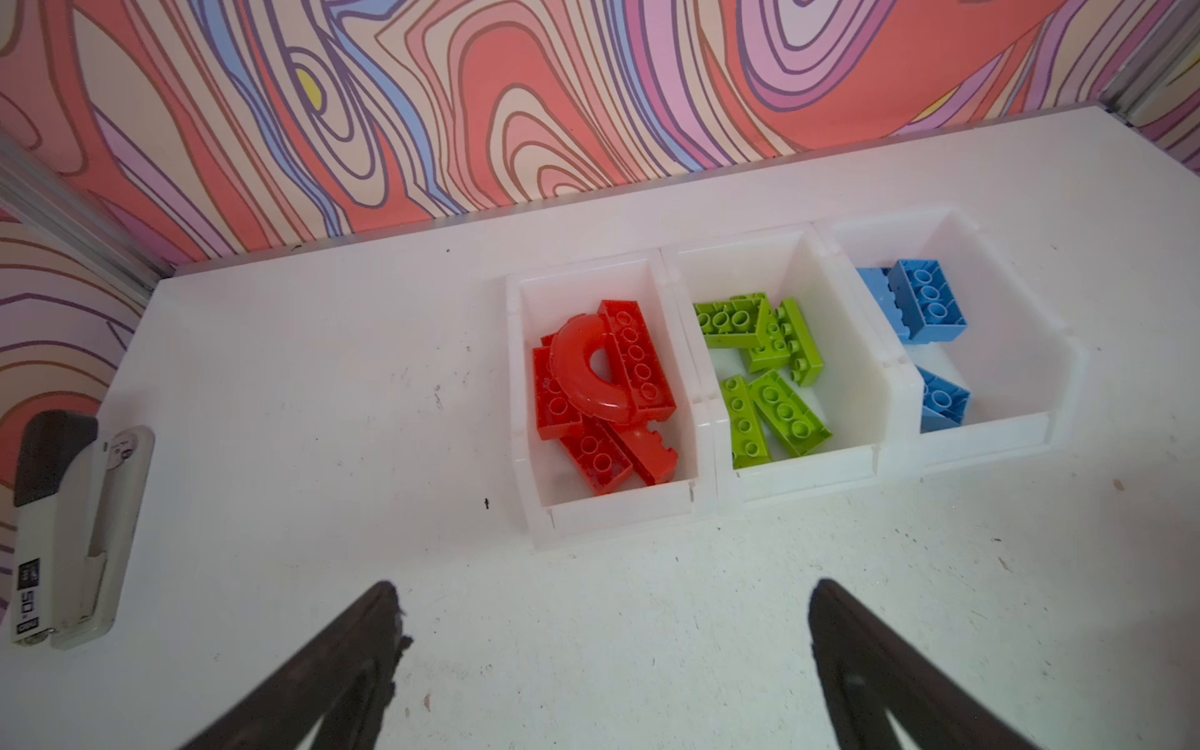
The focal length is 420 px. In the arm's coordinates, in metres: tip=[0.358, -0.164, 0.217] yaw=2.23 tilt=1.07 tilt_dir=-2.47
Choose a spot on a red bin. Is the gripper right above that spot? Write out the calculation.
Red bin: pixel (617, 513)
Spot straight below the gripper: (612, 653)
Offset right in the image: about 0.007 m
Offset up in the image: about 0.069 m
Image right, in the arm's axes = (cos(yaw), sin(yaw)) = (cos(2.23), sin(2.23)) = (-0.612, 0.790)
Image up, in the arm's axes = (-sin(yaw), cos(yaw)) = (-0.790, -0.612)
Move = offset right * image right + offset up * image up = 0.007 * (-0.612, 0.790) + 0.069 * (-0.790, -0.612) = (-0.059, -0.037) m
New position = tip + move = (0.358, -0.164) + (-0.059, -0.037) = (0.299, -0.201) m
Length of the move = sqrt((-0.059)^2 + (-0.037)^2) = 0.070 m
Lined up (within 0.02 m)? 0.070 >= 0.02, so no
